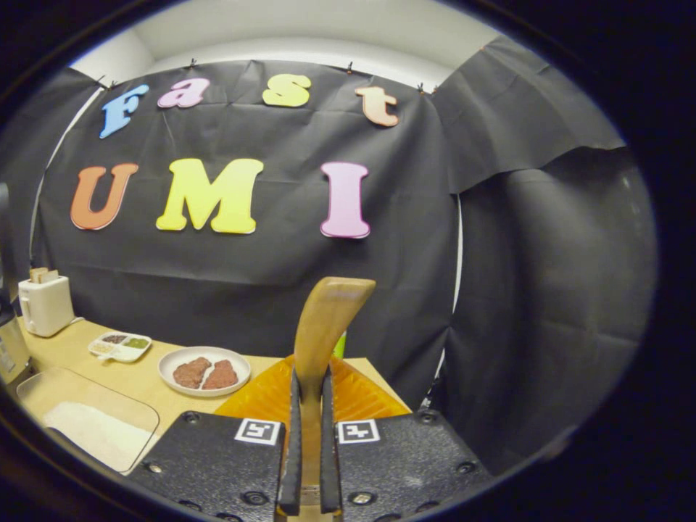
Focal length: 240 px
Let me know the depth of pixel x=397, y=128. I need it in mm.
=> ~821 millimetres
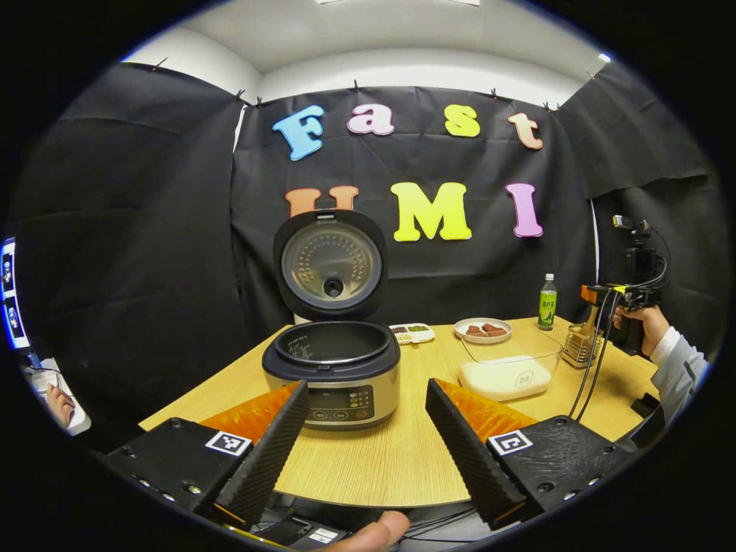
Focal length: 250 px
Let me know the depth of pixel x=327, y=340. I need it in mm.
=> ~486 millimetres
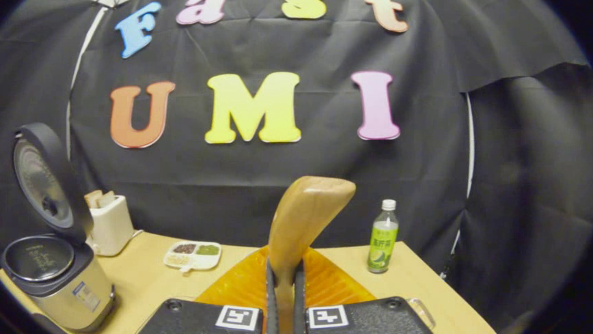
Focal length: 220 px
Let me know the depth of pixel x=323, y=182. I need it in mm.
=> ~98 millimetres
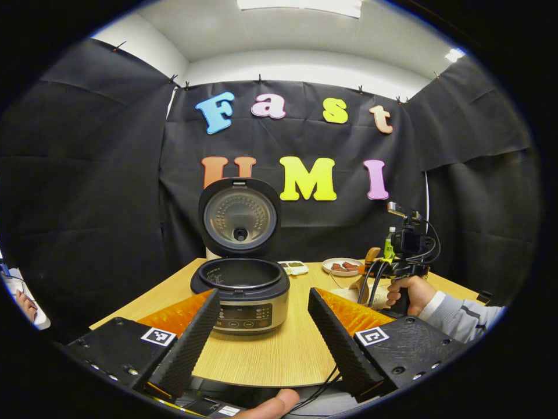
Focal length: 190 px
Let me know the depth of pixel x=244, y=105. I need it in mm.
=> ~1036 millimetres
